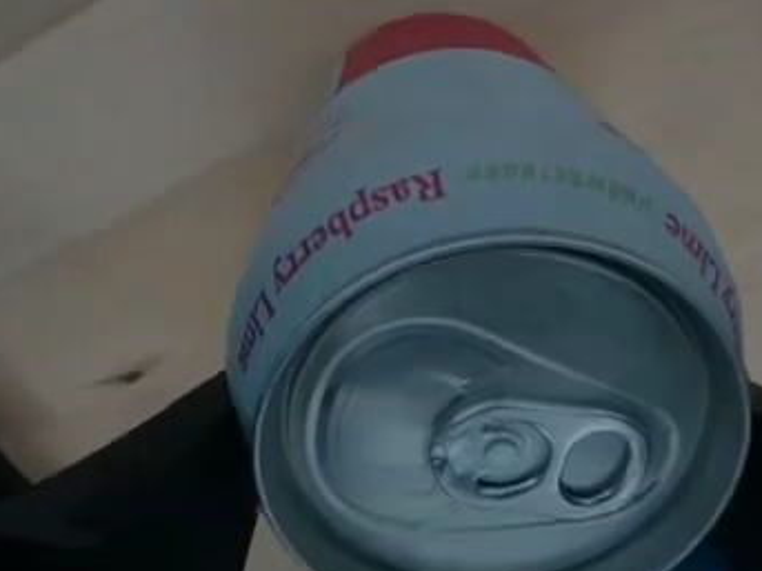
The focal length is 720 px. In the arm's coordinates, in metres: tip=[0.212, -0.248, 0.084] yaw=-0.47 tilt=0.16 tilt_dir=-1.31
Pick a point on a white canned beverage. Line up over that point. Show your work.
White canned beverage: at (489, 385)
Spot straight below the gripper: (484, 406)
Gap right in the image: about -0.005 m
Gap up in the image: about 0.021 m
Image right, in the arm's axes = (cos(yaw), sin(yaw)) = (cos(-0.47), sin(-0.47)) = (0.892, -0.453)
Image up, in the arm's axes = (-sin(yaw), cos(yaw)) = (0.453, 0.892)
Move = gap right * image right + gap up * image up = -0.005 * (0.892, -0.453) + 0.021 * (0.453, 0.892) = (0.005, 0.021) m
Target = tip + move = (0.212, -0.248) + (0.005, 0.021) = (0.217, -0.227) m
Length of the move = sqrt(0.005^2 + 0.021^2) = 0.022 m
Already lined up (within 0.02 m)? 0.022 >= 0.02, so no
